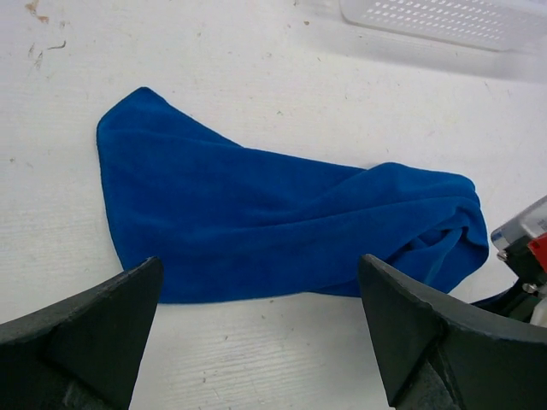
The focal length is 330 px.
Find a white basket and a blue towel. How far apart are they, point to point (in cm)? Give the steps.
White basket: pixel (494, 25), depth ≈ 39.8 cm
Blue towel: pixel (242, 222), depth ≈ 29.9 cm
Offset across the image ≈ 37.6 cm
Depth offset = 39.8 - 29.9 = 9.9 cm
Total distance = √(offset across the image² + depth offset²) = √(37.6² + 9.9²) = 38.9 cm
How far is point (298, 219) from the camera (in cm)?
31.6
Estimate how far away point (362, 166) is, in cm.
36.3
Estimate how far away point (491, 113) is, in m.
0.451
